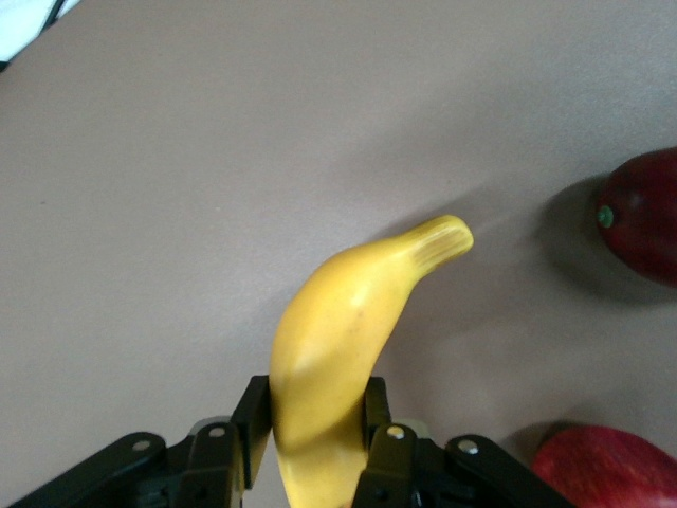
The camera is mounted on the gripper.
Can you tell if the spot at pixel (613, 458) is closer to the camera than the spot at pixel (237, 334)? yep
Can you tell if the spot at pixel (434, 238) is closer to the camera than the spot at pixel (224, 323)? yep
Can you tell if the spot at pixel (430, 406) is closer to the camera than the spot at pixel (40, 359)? yep
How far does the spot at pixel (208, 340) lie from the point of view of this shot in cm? 25.0 centimetres
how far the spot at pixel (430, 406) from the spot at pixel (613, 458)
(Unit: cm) 8.7 centimetres
